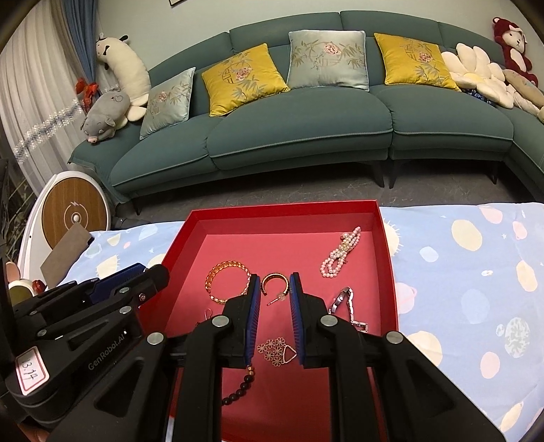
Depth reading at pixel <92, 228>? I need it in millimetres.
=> 905
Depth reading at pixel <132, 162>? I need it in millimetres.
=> 922
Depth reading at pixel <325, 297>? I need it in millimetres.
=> 204
